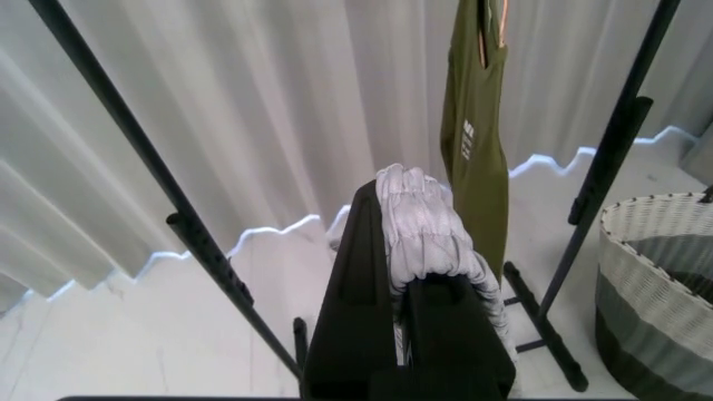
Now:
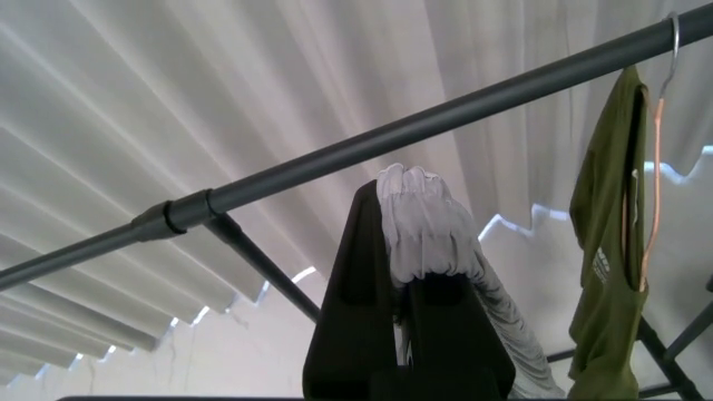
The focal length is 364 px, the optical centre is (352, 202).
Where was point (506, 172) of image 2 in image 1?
[408, 141]
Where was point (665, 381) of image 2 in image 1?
[538, 337]
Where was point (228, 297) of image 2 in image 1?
[102, 271]
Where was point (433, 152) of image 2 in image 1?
[337, 107]
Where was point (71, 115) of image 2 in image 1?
out of view
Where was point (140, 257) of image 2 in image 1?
out of view
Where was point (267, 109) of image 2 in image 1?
[157, 22]
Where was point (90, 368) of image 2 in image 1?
out of view
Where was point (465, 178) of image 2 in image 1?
[368, 143]
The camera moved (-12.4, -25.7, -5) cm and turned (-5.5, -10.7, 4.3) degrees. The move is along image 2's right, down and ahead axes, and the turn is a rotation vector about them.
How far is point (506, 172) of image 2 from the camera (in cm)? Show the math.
In image 1: (408, 141)
Lens distortion: small
Without the rotation = (408, 141) rotated by (5.5, 10.7, -4.3) degrees = (476, 93)
Parallax in y = 93 − 172 = -79 px
Pixels from centre = 93 − 202 = -109 px
Depth = (focal length × move down − pixels from centre × move ahead) / parallax = (364 × (-25.7) − (-109) × (-5)) / (-79) = (-9354.8 − 545) / (-79) = -9899.8 / (-79) = 125.3 cm
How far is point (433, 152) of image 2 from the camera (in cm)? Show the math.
In image 1: (337, 107)
Lens distortion: small
Without the rotation = (337, 107) rotated by (5.5, 10.7, -4.3) degrees = (397, 66)
Parallax in y = 66 − 152 = -86 px
Pixels from centre = 66 − 202 = -136 px
Depth = (focal length × move down − pixels from centre × move ahead) / parallax = (364 × (-25.7) − (-136) × (-5)) / (-86) = (-9354.8 − 680) / (-86) = -10034.8 / (-86) = 116.7 cm
